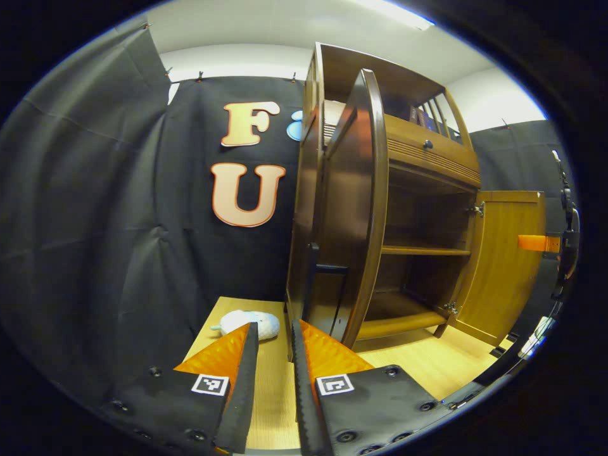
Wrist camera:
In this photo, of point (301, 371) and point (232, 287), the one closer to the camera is point (301, 371).
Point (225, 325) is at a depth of 19 inches.
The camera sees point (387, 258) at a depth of 32 inches.
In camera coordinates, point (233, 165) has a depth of 33 inches.
